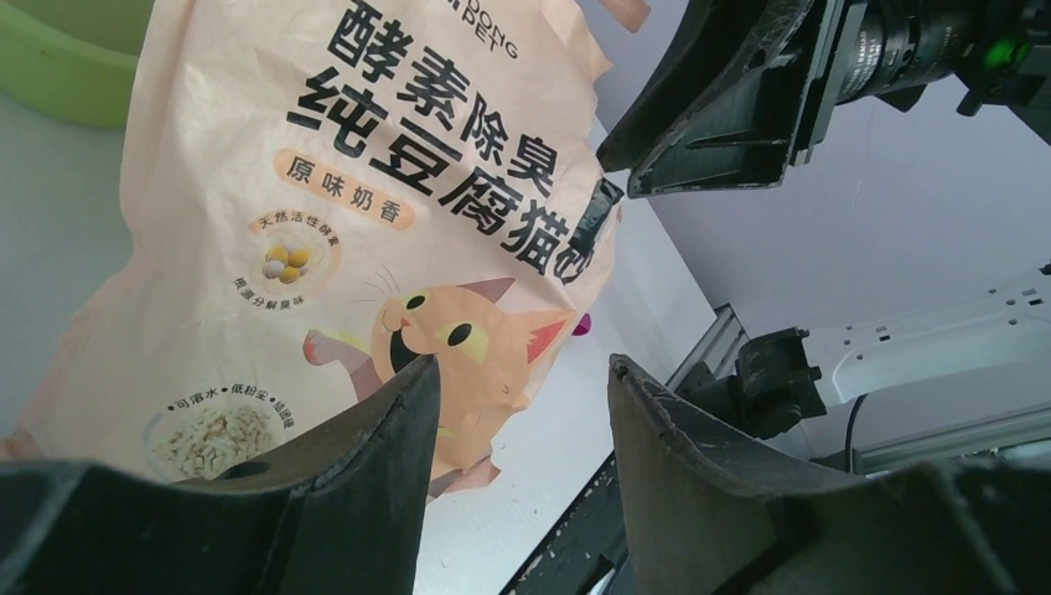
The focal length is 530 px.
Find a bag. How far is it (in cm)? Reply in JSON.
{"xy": [369, 226], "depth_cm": 19.7}
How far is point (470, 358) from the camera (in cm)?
24.9
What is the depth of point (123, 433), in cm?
18.1
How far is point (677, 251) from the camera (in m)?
0.81
